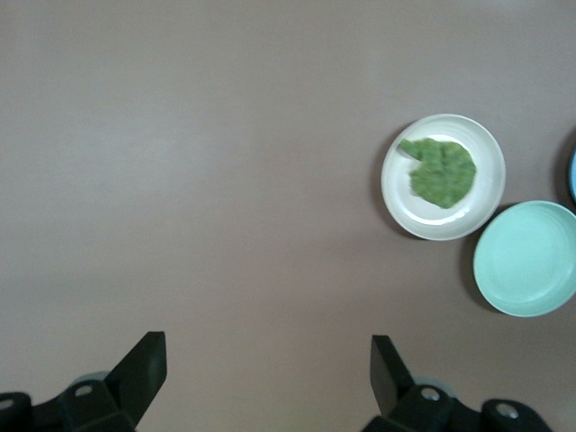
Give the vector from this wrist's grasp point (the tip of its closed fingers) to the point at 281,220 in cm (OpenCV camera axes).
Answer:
(-0.5, -6.2, 40.6)

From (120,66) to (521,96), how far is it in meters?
0.634

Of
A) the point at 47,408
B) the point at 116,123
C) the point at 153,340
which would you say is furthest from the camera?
the point at 116,123

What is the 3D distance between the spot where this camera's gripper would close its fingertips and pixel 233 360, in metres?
0.482

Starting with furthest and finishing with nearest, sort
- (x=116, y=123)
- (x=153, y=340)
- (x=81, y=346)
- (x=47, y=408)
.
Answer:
1. (x=81, y=346)
2. (x=116, y=123)
3. (x=153, y=340)
4. (x=47, y=408)

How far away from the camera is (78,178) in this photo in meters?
0.544

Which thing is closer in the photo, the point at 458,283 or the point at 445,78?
the point at 445,78

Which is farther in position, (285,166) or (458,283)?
(458,283)

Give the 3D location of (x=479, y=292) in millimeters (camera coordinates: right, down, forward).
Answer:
(330, 128, 608)

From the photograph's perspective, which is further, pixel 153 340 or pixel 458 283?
pixel 458 283

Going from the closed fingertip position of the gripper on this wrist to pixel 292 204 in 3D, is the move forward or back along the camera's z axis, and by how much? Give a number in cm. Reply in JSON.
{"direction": "forward", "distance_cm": 40.3}

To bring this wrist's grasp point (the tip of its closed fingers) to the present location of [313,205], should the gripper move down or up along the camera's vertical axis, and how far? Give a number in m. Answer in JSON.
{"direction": "up", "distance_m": 0.085}

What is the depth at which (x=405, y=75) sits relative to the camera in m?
0.546

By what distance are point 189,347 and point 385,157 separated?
0.458 metres

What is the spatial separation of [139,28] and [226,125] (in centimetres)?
18.9

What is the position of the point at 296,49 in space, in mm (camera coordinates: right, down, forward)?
(9, -261, 533)

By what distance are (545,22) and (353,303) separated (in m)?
0.543

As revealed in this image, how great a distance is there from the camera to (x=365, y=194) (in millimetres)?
571

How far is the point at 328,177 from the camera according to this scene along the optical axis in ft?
1.850

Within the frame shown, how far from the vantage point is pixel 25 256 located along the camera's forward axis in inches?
21.96

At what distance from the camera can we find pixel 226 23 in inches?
20.58

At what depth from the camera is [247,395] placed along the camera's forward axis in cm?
61.3

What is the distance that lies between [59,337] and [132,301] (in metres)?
0.138

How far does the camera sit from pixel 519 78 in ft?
1.822

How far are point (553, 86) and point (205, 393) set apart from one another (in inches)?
30.61

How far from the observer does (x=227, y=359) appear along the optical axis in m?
0.601

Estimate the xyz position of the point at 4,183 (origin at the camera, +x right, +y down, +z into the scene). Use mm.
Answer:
(-447, -57, 540)
